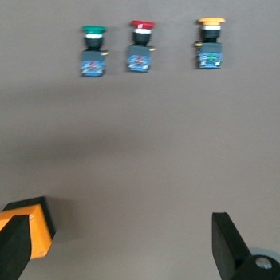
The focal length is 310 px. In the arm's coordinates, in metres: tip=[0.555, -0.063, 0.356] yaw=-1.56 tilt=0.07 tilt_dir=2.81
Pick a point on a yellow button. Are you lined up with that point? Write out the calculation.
Yellow button: pixel (210, 42)
Going straight down, the gripper lands at: (137, 103)
Gap right in the picture: about 0.115 m
Gap up in the picture: about 0.098 m
Picture right, in the arm's axes = (cos(yaw), sin(yaw)) = (cos(-1.56), sin(-1.56)) = (0.011, -1.000)
Picture up, in the arm's axes = (-sin(yaw), cos(yaw)) = (1.000, 0.011)
Move = gap right * picture right + gap up * picture up = 0.115 * (0.011, -1.000) + 0.098 * (1.000, 0.011) = (0.099, -0.114) m
Goal = tip + move = (0.555, -0.063) + (0.099, -0.114) = (0.654, -0.177) m
Distance to move = sqrt(0.099^2 + (-0.114)^2) = 0.151 m
Lined up (within 0.02 m)? 0.151 >= 0.02, so no
